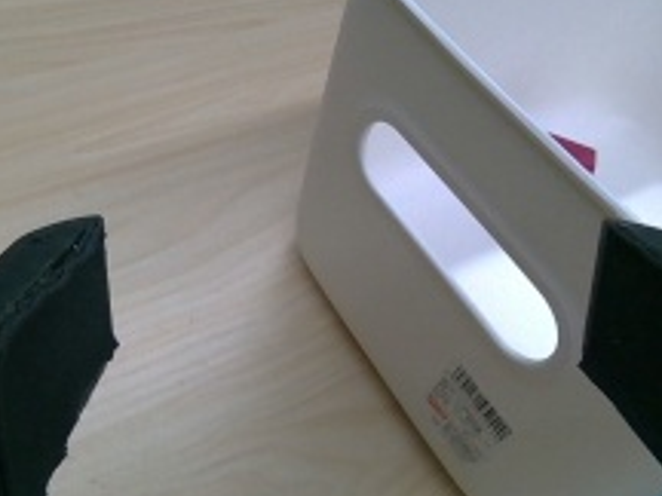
The image puts the spot at column 206, row 356 at a depth of twenty-six centimetres.
From the lens, the spot at column 277, row 274 is about twenty-nine centimetres away.
Of the two, the spot at column 154, row 188 and the spot at column 222, row 494, the farther is the spot at column 154, row 188.
Of the two, the spot at column 206, row 399 and the spot at column 22, row 454, the one nearest the camera is the spot at column 22, row 454.
The segment joining the spot at column 136, row 469 and the spot at column 222, row 494 has a length of three centimetres.
